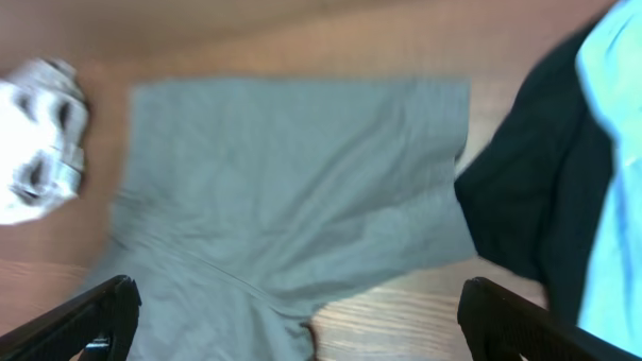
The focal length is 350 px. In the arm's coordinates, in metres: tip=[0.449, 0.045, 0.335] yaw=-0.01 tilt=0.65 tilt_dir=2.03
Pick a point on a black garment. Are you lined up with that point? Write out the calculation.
Black garment: at (531, 186)
Going straight down, the gripper lands at: (391, 235)
Gap right in the image ≈ 0.147 m
Gap up in the image ≈ 0.054 m
Image right, in the arm's axes = (cos(yaw), sin(yaw)) = (cos(-0.01), sin(-0.01)) = (1.000, -0.010)
Image up, in the arm's axes = (-sin(yaw), cos(yaw)) = (0.010, 1.000)
Move = gap right · image right + gap up · image up = 0.147 · (1.000, -0.010) + 0.054 · (0.010, 1.000) = (0.148, 0.053) m
Goal = tip + move = (0.449, 0.045) + (0.148, 0.053) = (0.597, 0.098) m
Distance to move = √(0.148² + 0.053²) = 0.157 m
Lined up (within 0.02 m)? 0.157 ≥ 0.02, so no
